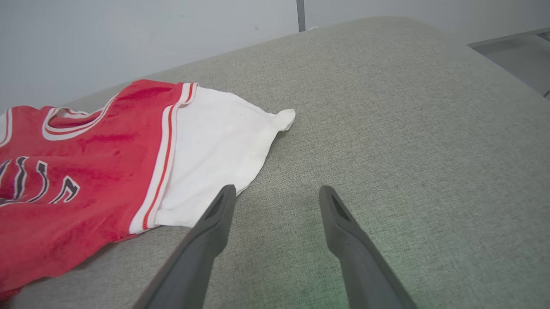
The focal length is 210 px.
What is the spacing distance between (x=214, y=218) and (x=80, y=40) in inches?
21.88

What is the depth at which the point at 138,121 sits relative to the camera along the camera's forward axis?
21.2 cm

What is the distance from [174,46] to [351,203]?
504mm

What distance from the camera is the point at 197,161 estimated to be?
18.1cm

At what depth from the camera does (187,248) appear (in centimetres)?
7.1

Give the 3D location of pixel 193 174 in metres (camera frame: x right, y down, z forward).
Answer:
(-0.066, 0.016, 0.173)

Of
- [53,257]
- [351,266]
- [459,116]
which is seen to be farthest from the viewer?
[459,116]

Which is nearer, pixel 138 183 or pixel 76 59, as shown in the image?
pixel 138 183

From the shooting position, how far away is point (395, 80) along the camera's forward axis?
22.0cm

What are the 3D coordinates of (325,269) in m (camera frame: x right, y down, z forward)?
(0.031, 0.070, 0.129)

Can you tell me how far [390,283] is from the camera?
6.3 cm

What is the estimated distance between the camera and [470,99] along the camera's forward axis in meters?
0.193

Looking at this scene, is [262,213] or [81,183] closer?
[262,213]

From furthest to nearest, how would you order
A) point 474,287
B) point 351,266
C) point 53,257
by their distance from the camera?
point 53,257, point 474,287, point 351,266

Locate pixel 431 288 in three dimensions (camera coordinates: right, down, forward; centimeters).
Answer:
(8.7, 7.5, 11.5)

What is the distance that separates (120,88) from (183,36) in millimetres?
216

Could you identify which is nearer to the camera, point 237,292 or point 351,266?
point 351,266

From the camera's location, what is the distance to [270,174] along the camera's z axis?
0.170 m

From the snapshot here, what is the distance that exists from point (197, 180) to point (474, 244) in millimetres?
190

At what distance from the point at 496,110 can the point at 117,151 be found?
0.346m

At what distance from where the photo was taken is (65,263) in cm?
14.1

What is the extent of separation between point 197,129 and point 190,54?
0.376m

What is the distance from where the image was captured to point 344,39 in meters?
0.294
